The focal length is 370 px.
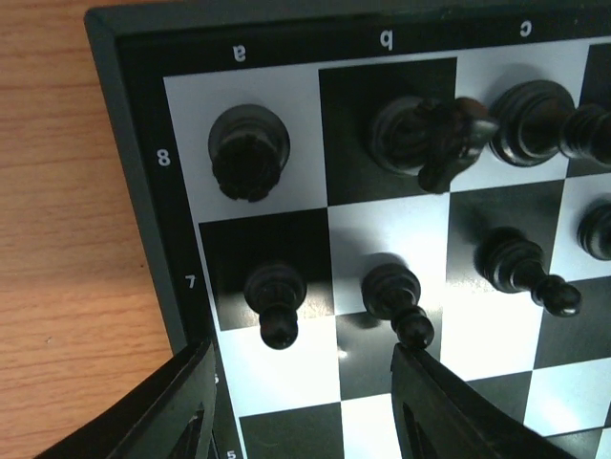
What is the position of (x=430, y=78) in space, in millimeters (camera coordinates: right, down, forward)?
(29, -34, 84)

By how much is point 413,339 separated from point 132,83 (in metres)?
0.081

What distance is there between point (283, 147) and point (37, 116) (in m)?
0.065

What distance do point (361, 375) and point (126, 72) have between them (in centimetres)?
10.0

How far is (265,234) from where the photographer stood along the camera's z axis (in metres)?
0.093

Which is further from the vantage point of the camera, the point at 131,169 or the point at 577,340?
the point at 577,340

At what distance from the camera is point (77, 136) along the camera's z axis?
0.095 meters

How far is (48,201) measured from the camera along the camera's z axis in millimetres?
100

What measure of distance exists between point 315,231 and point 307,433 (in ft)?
0.227

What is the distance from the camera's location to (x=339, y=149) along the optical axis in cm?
8.7

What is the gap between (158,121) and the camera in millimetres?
81

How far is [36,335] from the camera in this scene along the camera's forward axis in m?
0.114

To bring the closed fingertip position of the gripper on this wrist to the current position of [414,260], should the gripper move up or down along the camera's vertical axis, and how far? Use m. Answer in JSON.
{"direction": "up", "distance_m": 0.027}

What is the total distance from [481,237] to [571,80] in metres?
0.042

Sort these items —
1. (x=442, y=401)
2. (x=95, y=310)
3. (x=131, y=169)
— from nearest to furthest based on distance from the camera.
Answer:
(x=442, y=401) → (x=131, y=169) → (x=95, y=310)

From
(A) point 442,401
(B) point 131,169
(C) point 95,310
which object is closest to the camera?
(A) point 442,401

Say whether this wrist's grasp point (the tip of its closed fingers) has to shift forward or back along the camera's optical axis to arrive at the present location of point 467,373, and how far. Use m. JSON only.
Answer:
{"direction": "forward", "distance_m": 0.022}

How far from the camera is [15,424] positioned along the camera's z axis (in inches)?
4.89

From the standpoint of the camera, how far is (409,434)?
82 mm

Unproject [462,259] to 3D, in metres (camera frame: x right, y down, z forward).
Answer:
(0.044, 0.008, 0.102)

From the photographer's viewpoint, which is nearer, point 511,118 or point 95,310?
point 511,118

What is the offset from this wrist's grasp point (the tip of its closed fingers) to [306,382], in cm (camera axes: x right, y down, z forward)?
(0.1, 1.1, 1.6)

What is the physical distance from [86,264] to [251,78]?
0.237ft

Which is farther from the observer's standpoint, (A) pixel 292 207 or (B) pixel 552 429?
(B) pixel 552 429

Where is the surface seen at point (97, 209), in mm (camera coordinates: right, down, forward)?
(-56, -6, 102)

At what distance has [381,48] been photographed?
8.0 centimetres

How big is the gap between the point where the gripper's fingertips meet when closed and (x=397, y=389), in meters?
0.024
